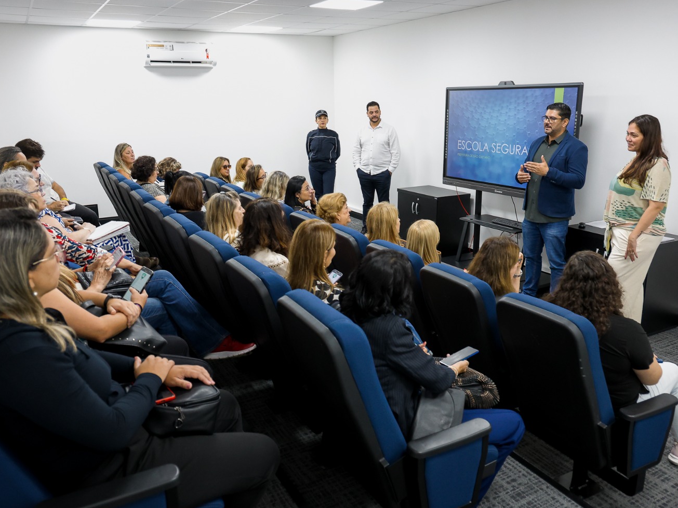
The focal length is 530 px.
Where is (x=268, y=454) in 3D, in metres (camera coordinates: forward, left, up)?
(1.68, 0.22, -0.63)

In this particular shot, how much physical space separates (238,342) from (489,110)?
3723 millimetres

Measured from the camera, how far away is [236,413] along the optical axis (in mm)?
1792

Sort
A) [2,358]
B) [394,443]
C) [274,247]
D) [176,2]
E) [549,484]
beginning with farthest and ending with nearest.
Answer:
[176,2] → [274,247] → [549,484] → [394,443] → [2,358]

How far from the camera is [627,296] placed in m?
3.83

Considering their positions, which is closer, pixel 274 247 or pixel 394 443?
pixel 394 443

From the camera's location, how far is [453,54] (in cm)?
634

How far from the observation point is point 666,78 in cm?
424

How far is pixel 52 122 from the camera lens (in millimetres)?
7263

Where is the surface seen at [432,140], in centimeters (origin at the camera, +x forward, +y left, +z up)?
(685, -119, 145)

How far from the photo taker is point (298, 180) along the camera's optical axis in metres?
4.67

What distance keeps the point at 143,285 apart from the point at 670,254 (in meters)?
3.74

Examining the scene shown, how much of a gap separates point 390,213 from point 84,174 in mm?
5818

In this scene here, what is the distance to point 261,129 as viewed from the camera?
860 cm

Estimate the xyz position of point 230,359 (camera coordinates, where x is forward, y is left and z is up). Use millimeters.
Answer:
(3494, 712, -693)

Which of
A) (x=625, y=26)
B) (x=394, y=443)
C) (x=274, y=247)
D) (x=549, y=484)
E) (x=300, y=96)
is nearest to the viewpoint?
(x=394, y=443)

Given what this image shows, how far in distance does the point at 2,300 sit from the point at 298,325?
32.0 inches

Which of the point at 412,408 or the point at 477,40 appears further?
the point at 477,40

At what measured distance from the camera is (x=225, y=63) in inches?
320

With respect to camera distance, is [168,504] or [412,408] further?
[412,408]

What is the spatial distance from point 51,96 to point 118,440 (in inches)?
285

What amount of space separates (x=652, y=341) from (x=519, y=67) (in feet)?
10.0

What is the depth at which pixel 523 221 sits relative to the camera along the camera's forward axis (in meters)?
4.72
